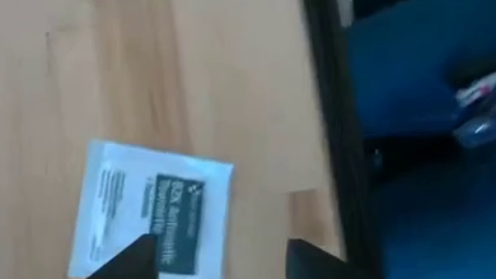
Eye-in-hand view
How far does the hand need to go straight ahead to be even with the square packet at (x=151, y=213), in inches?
~1.9 inches.
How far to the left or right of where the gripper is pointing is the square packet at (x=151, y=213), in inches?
Left: 1.0 inches.
